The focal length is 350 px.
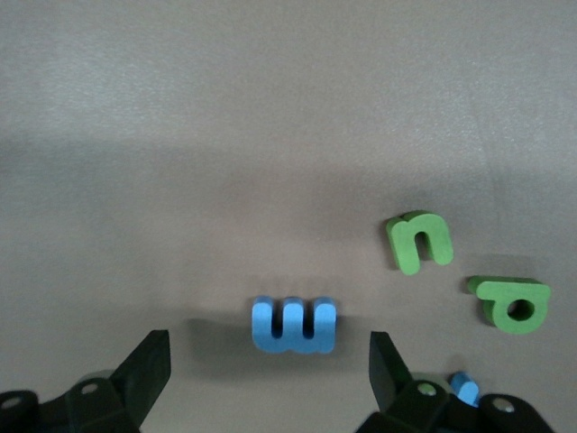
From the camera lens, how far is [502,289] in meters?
0.15

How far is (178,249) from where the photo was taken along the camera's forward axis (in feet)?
0.50

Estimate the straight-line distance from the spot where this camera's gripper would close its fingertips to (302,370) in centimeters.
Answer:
1.8

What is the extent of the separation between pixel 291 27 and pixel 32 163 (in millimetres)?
119

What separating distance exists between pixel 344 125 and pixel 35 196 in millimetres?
133

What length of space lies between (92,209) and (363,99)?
12.2cm

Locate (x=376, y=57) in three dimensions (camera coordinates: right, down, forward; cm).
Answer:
(3.3, -6.4, 13.6)

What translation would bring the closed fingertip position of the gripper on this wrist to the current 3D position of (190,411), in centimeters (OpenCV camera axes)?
(-3.9, 3.1, 0.5)

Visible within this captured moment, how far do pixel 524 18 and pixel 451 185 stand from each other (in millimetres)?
68

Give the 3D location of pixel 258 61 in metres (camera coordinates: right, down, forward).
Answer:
(-0.013, -0.062, 0.136)

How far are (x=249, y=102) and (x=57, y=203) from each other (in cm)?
9.2

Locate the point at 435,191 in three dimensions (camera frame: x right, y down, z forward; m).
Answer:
(0.061, -0.012, 0.147)

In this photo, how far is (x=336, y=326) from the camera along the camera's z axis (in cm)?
16.0

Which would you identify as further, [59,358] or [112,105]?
[59,358]

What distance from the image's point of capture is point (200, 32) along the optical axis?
0.13 m

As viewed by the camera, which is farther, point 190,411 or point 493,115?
point 190,411

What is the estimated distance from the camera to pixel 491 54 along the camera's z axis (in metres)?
0.14

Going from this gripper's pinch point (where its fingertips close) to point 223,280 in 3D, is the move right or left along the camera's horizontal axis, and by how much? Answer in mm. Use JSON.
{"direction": "left", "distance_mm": 20}

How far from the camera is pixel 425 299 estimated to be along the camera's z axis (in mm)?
158

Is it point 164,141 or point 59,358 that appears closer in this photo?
point 164,141

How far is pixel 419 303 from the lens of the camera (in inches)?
6.21

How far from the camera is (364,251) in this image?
153 mm

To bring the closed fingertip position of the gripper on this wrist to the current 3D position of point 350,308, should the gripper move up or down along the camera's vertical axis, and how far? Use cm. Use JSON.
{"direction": "up", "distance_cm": 2.3}

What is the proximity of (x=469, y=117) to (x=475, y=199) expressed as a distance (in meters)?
0.03

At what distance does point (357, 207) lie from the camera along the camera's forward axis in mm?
148
